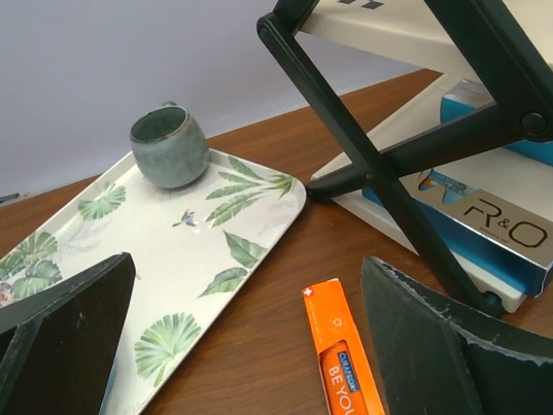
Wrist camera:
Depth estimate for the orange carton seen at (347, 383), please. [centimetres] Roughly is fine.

31cm

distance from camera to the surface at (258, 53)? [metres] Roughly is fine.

0.59m

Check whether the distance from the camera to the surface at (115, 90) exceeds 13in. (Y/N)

Y

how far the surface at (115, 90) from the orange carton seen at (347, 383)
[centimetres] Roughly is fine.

50cm

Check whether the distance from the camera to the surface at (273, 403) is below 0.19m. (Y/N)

N

